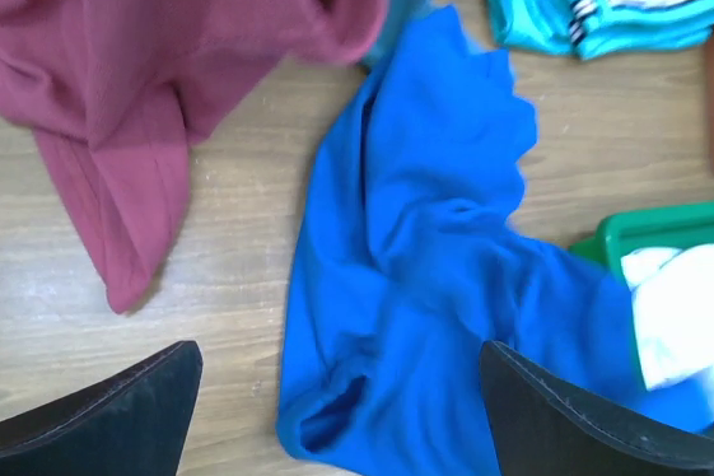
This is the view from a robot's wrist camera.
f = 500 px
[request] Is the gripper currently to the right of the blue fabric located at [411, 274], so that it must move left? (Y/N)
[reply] N.
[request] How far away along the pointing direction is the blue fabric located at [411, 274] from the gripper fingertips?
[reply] Roughly 0.139 m.
